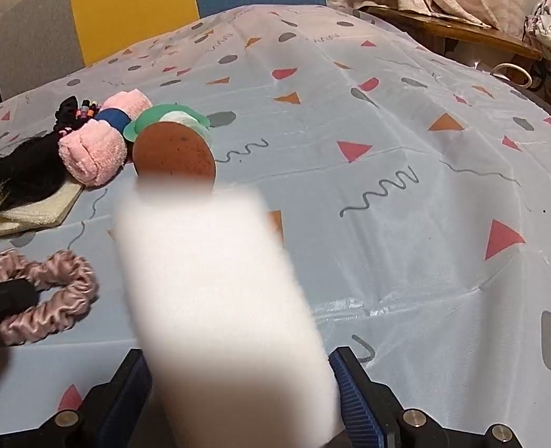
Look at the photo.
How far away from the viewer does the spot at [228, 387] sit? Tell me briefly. Roughly 0.085m.
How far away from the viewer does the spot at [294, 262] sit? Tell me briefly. Roughly 0.159m.
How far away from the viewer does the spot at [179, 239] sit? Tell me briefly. Roughly 0.108m.
